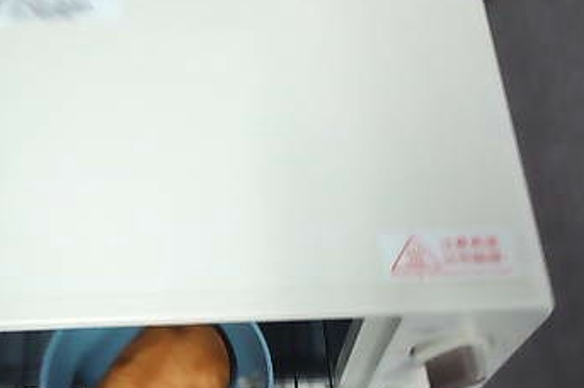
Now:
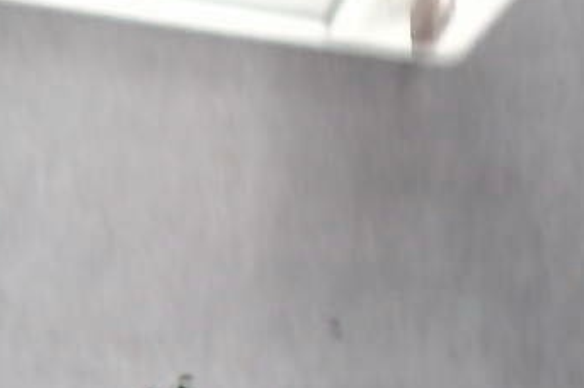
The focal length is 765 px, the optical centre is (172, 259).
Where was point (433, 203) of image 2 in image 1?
out of view
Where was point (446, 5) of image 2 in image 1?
out of view
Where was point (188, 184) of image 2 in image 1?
out of view
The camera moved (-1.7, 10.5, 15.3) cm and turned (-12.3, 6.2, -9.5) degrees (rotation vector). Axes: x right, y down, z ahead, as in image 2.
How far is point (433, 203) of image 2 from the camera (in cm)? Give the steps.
Same point in image 1: out of view, so can't triangulate
Estimated depth ≈ 36.9 cm
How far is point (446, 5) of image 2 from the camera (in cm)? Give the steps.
Same point in image 1: out of view, so can't triangulate
Estimated depth ≈ 29.9 cm
